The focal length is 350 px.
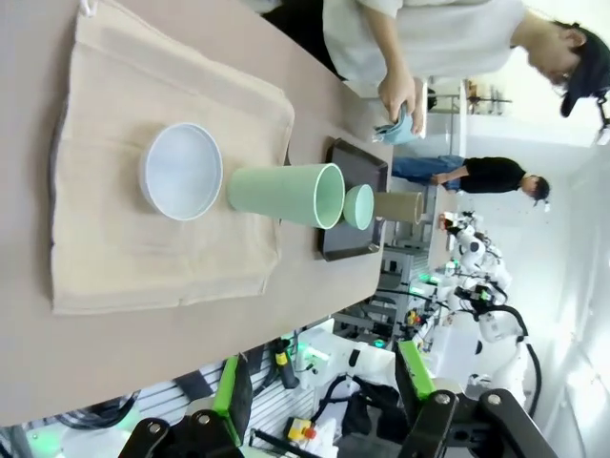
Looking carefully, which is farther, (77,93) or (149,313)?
(149,313)

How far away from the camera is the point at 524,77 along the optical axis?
354.2 cm

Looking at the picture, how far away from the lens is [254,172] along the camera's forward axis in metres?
0.516

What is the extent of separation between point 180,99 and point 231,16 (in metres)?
0.197

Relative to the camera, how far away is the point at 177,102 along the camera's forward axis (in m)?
0.428

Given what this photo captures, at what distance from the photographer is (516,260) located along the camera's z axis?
408.0cm

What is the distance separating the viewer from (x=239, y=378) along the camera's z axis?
0.122 meters

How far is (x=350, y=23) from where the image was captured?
2.461 feet

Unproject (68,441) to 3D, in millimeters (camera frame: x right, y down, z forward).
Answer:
(-369, 327, 393)

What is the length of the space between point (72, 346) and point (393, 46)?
824 mm

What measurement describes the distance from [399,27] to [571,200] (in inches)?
180.84

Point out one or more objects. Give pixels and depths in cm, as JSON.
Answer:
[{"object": "tall pale green cup", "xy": [287, 194], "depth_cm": 47.7}, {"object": "white bowl", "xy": [181, 172], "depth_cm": 43.2}, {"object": "beige mat", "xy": [113, 258], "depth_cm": 37.3}]

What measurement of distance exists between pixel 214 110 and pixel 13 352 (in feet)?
1.413

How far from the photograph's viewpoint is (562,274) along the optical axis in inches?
148.45

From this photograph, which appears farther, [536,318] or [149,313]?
[536,318]

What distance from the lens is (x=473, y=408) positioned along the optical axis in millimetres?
89

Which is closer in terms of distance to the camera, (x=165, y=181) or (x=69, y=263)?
(x=69, y=263)

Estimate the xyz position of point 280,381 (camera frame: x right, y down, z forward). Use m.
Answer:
(-0.058, 0.465, 1.045)
